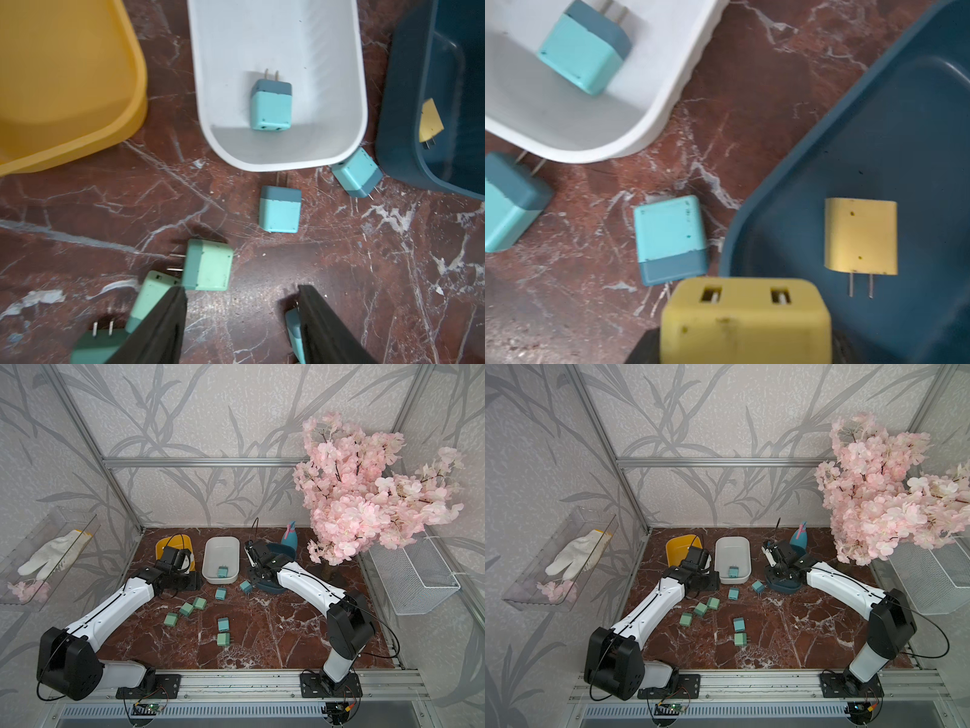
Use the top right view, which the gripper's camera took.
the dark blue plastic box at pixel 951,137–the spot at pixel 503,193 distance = 0.303 metres
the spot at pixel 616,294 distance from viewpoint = 0.238 metres
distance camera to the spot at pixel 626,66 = 0.246 metres
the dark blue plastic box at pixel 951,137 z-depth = 0.242 metres
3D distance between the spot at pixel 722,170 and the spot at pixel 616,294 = 0.103 metres
